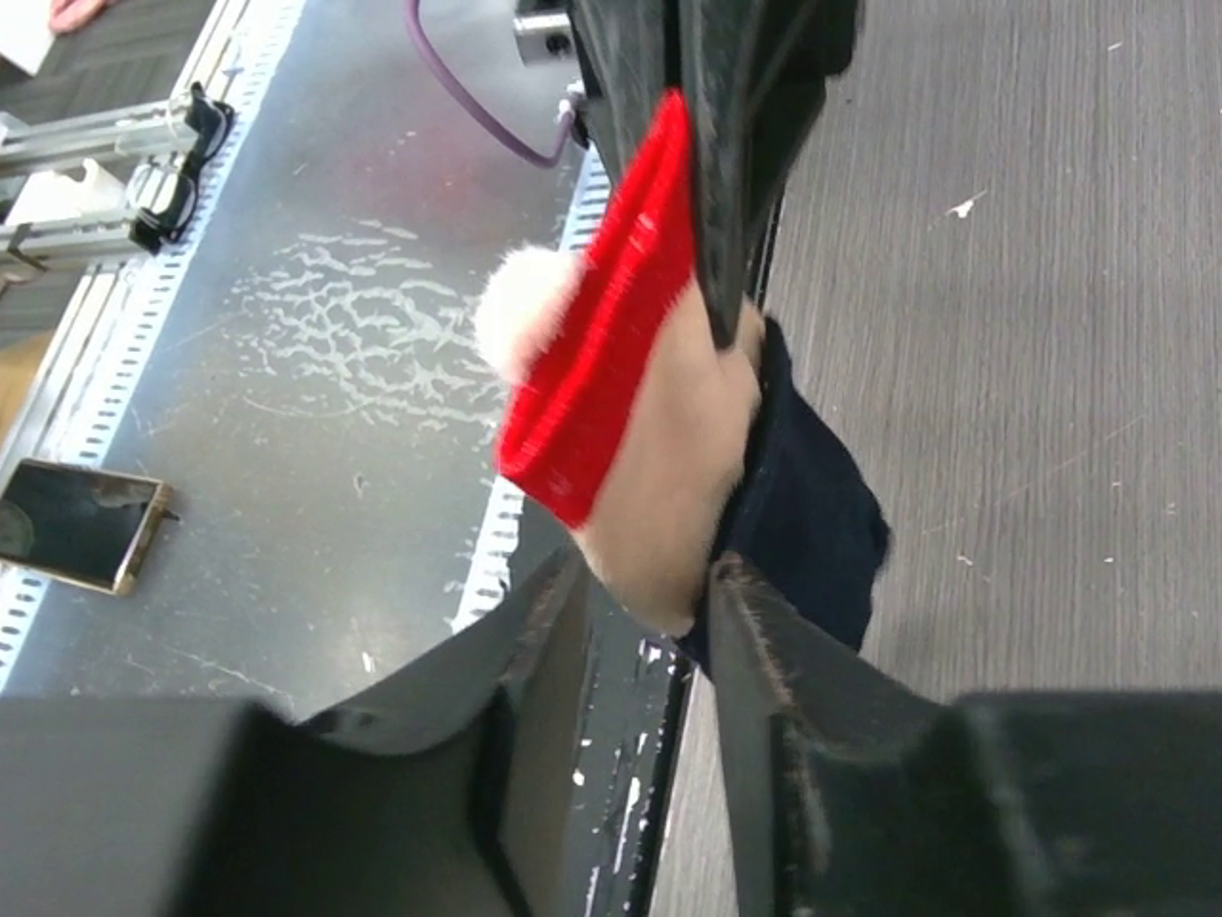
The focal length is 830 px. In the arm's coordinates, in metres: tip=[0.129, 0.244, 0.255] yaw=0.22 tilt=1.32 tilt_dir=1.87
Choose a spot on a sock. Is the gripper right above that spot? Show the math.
Sock: at (619, 449)
Spot straight below the gripper: (641, 568)
Error right in the image: about 0.008 m, ignoring height (the point only appears left of the landing spot because of the viewpoint)
Error up in the image: about 0.007 m
Image right, in the arm's axes = (cos(yaw), sin(yaw)) = (cos(0.22), sin(0.22)) = (0.976, 0.218)
Image up, in the arm's axes = (-sin(yaw), cos(yaw)) = (-0.218, 0.976)
Move = error right * image right + error up * image up = 0.008 * (0.976, 0.218) + 0.007 * (-0.218, 0.976) = (0.006, 0.009) m
Goal = tip + move = (0.129, 0.244) + (0.006, 0.009) = (0.135, 0.253) m
Distance to move = sqrt(0.006^2 + 0.009^2) = 0.011 m
Lined up (within 0.02 m)? 0.011 < 0.02, so yes
